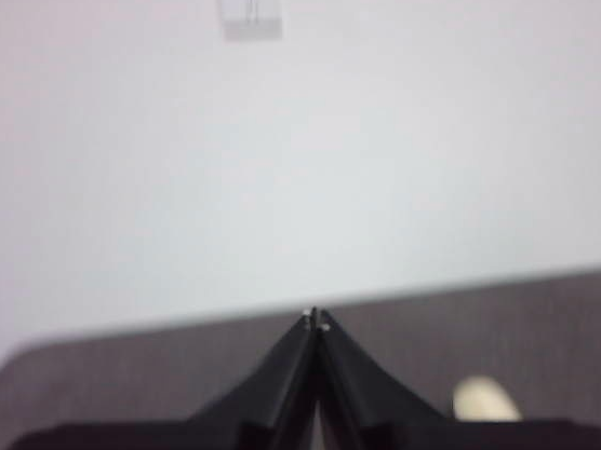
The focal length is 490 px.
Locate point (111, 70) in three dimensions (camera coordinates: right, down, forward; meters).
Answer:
(-0.259, -0.213, 0.690)

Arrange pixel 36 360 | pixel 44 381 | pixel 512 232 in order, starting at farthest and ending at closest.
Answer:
pixel 512 232, pixel 36 360, pixel 44 381

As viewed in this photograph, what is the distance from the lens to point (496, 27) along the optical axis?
74.2cm

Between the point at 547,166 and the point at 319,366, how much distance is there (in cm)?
83.0

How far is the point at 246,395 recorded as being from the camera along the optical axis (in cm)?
8.7

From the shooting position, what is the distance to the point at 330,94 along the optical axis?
0.738 metres

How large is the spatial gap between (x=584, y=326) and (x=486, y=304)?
14.2cm

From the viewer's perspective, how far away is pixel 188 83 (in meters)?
0.707

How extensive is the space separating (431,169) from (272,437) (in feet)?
2.504

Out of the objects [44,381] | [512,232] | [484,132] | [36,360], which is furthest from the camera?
[512,232]

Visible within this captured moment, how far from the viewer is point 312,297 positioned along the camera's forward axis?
833mm

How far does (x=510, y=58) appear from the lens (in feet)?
2.487

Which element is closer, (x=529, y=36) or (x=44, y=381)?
(x=44, y=381)

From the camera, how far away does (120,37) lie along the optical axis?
2.230 ft

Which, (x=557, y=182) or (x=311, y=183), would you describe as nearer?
(x=311, y=183)

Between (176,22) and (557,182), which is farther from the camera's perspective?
(557,182)

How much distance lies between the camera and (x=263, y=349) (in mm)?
711

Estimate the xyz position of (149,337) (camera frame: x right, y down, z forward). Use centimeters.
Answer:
(-23.5, 17.6, 77.5)

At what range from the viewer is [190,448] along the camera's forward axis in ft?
0.177

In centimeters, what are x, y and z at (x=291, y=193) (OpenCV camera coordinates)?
(-1.4, -5.0, 77.5)

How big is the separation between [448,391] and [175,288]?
44.5 centimetres

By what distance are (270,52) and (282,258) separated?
12.54 inches

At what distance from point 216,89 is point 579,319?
0.636m
